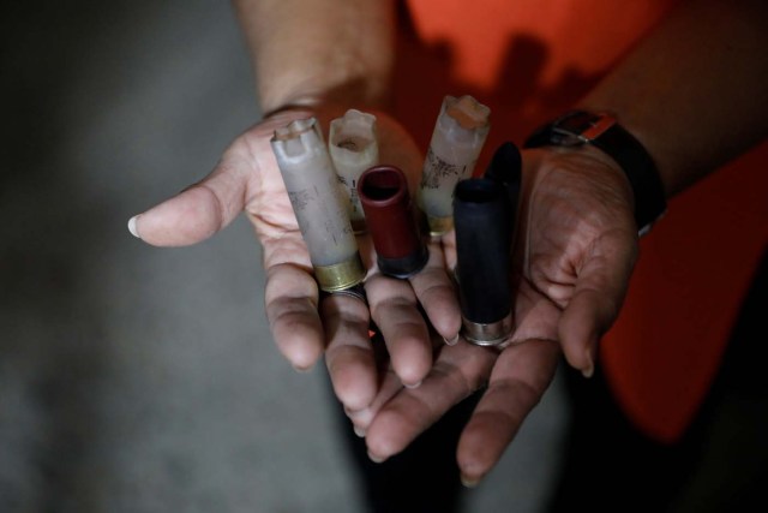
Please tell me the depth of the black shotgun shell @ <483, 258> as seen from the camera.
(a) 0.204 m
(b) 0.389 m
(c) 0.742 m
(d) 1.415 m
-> b
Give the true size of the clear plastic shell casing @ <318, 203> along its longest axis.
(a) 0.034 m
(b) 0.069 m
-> b
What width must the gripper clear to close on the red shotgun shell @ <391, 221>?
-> 0.019 m
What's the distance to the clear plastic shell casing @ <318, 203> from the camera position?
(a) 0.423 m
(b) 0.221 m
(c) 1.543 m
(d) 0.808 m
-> a
